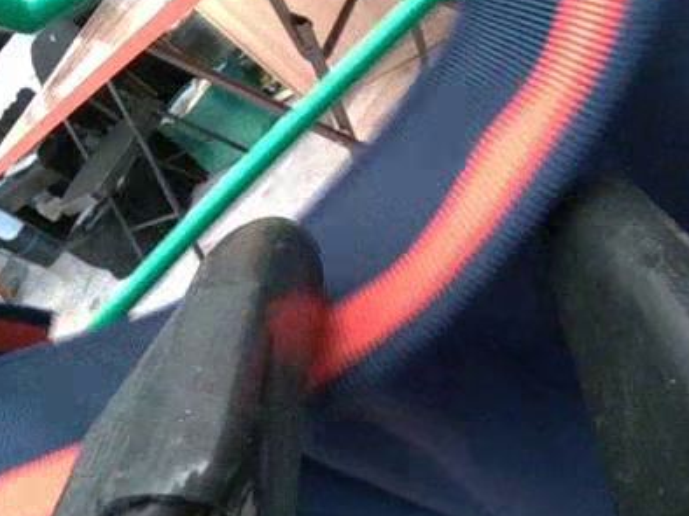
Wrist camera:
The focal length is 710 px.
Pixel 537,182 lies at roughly 8.1 cm from the camera.
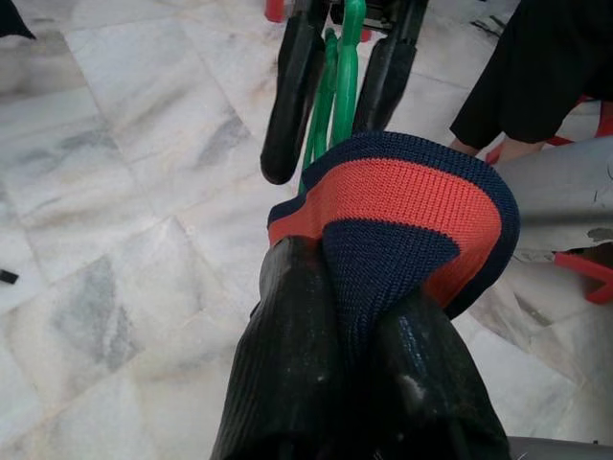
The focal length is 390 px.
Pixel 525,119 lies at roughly 67.0 cm from the camera.
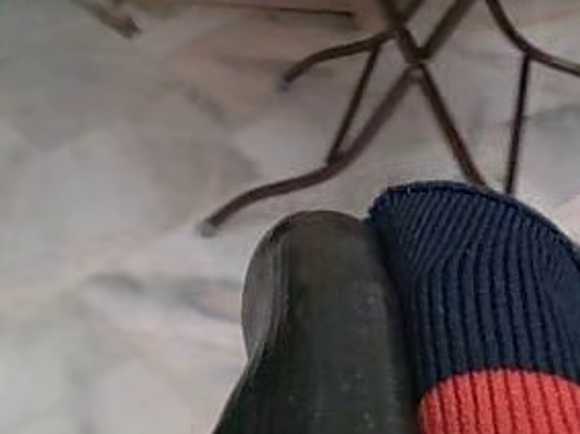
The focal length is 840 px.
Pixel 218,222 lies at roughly 119.0 cm from the camera.
